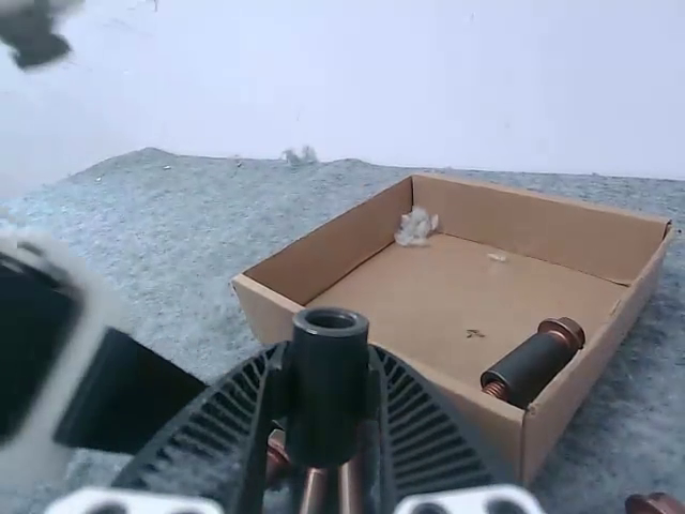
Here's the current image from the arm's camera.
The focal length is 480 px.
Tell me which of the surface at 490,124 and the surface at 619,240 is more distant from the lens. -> the surface at 490,124
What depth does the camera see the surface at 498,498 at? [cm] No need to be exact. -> 7 centimeters
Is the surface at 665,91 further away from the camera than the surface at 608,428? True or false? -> true
